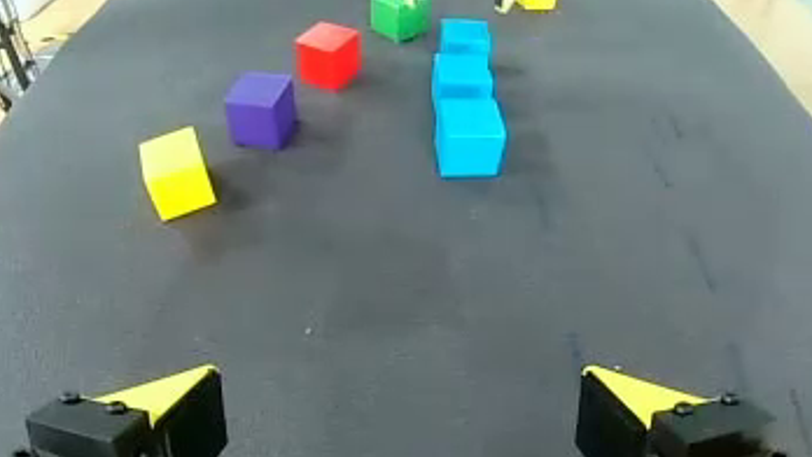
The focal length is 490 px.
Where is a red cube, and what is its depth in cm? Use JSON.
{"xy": [327, 50], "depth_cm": 28.2}
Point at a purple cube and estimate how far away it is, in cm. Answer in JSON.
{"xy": [260, 101], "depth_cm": 24.4}
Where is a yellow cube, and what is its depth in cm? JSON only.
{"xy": [173, 162], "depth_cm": 21.2}
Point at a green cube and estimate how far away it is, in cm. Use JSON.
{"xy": [400, 19], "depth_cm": 33.5}
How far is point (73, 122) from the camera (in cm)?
27.7
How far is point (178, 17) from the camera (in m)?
0.37
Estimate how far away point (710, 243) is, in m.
0.23
